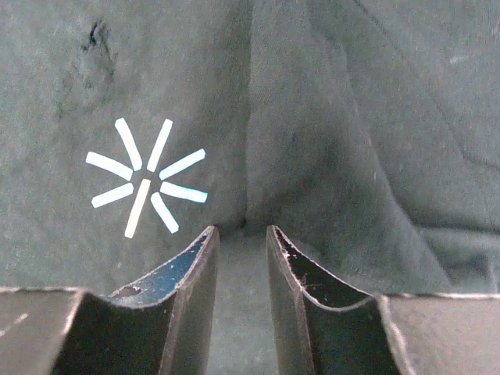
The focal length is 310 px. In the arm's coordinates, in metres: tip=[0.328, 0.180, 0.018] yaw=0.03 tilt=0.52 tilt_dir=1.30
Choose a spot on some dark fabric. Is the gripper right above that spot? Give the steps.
Dark fabric: pixel (341, 116)
Spot straight below the gripper: (241, 230)
Gap right in the image ~ 0.042 m
Gap up in the image ~ 0.055 m
Image right, in the arm's axes = (cos(yaw), sin(yaw)) = (cos(0.03), sin(0.03)) = (1.000, 0.030)
Image up, in the arm's axes = (-sin(yaw), cos(yaw)) = (-0.030, 1.000)
Move = gap right * image right + gap up * image up = 0.042 * (1.000, 0.030) + 0.055 * (-0.030, 1.000) = (0.040, 0.056) m
Target = tip + move = (0.328, 0.180) + (0.040, 0.056) = (0.368, 0.236) m
Distance to move = sqrt(0.040**2 + 0.056**2) = 0.069 m
Lined up (within 0.02 m)? 0.069 >= 0.02, so no
